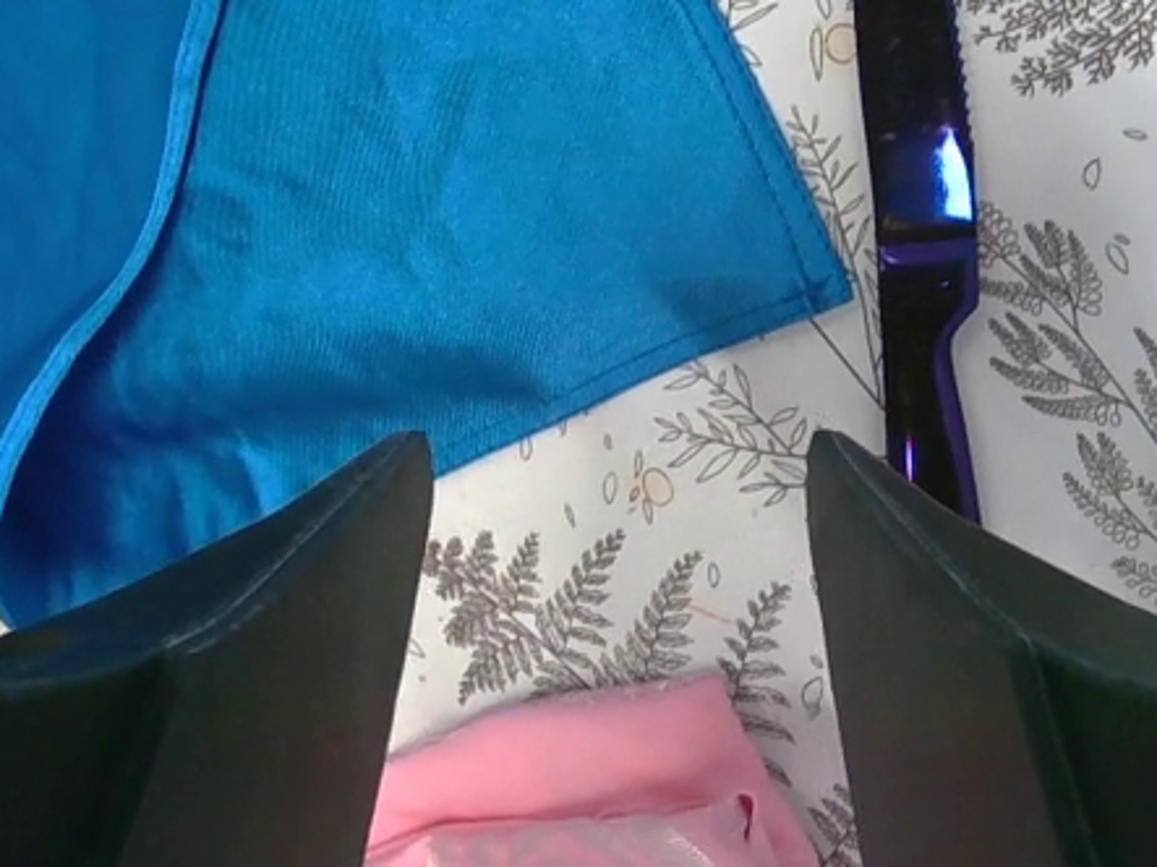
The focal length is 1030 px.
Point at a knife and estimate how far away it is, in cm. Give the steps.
Position in the image: (918, 124)
Edge pixels: (866, 114), (967, 106)
Span in pixels = sqrt((967 - 866)**2 + (114 - 106)**2) = 101 px
Physical span ~ 1.9 cm
Depth = focal length * physical span / span in pixels = 1030 * 1.9 / 101 = 19.4 cm
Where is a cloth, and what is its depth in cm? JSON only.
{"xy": [599, 816], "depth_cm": 21.1}
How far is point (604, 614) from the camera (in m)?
0.23
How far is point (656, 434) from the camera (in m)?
0.22
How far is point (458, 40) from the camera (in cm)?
22.9
